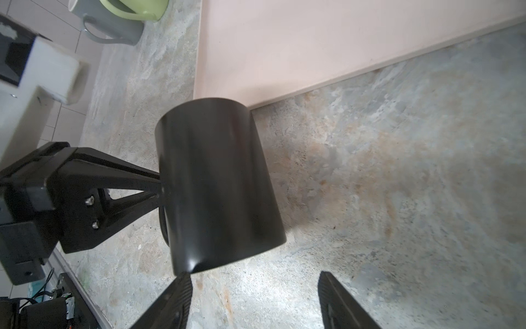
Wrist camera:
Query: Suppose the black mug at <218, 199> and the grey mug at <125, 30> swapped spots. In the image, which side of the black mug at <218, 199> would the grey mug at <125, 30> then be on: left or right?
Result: Right.
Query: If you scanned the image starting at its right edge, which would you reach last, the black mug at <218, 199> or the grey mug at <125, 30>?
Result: The grey mug.
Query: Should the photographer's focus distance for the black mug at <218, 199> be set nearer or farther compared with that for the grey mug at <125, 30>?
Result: Nearer.
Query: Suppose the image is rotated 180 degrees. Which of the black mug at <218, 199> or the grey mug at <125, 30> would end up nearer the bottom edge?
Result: The grey mug.
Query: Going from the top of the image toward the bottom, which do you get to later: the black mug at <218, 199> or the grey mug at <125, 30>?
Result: The black mug.
